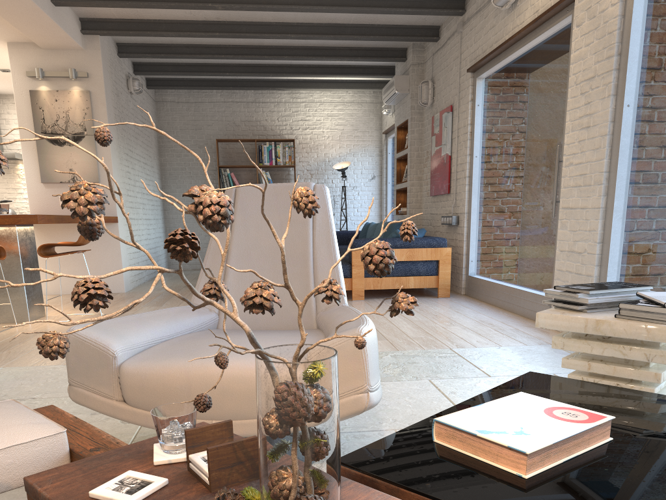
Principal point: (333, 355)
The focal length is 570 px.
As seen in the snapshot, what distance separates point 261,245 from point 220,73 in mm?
6934

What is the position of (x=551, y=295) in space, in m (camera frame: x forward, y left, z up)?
(2.20, -0.85, 0.23)

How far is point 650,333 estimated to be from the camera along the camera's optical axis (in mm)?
1838

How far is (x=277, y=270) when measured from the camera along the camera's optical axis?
2.34 m

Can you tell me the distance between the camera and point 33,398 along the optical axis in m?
2.83

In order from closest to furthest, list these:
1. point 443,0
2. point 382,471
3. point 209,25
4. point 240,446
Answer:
point 240,446 → point 382,471 → point 443,0 → point 209,25

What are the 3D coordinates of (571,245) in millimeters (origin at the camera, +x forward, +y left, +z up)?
(4016, -1689, 779)

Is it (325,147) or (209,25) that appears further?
(325,147)

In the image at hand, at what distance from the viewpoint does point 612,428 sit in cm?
137

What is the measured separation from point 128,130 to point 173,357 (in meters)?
6.88

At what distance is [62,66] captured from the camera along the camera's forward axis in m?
6.40

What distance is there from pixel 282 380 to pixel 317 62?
8.56 metres

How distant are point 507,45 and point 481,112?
0.93 metres

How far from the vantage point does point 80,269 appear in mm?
6927

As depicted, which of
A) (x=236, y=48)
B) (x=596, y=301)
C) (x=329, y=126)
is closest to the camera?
(x=596, y=301)

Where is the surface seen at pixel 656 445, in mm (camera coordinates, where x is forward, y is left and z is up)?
(1262, -720, -200)

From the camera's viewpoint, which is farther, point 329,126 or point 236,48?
point 329,126

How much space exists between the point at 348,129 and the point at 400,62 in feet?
7.48

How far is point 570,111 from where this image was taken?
3961 mm

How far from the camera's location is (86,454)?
1235 millimetres

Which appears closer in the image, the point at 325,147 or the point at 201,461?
the point at 201,461

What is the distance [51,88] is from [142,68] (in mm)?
1991

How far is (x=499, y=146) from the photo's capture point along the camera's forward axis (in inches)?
213
